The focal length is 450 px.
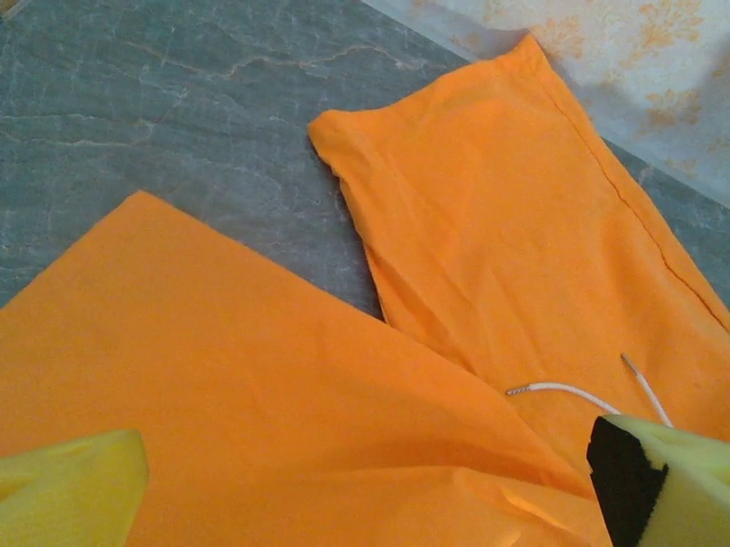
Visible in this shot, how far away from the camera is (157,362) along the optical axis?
25.9 cm

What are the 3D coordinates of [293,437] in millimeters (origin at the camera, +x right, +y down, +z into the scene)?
(-39, 95, 262)

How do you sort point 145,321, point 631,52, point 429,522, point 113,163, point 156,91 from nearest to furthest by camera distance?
point 429,522 < point 145,321 < point 113,163 < point 156,91 < point 631,52

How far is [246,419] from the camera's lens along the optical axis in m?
0.260

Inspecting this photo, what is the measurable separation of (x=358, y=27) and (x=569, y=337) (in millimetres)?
337

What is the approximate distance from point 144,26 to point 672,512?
427 millimetres

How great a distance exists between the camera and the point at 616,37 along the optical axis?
0.424m

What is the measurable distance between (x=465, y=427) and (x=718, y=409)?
0.250 m

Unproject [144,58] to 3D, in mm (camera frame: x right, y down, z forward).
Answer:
(-165, -166, 341)

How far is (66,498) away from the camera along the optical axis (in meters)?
0.071

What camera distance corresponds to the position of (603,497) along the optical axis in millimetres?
89

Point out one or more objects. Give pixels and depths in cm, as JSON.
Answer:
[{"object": "drawstring", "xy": [573, 390], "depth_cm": 34.3}, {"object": "orange shorts", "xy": [285, 410], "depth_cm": 26.6}]

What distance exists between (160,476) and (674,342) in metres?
0.408

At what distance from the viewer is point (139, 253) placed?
0.281 meters

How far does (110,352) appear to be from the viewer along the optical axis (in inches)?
9.97

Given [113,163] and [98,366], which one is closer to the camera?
[98,366]

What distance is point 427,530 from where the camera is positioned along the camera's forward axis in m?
0.237
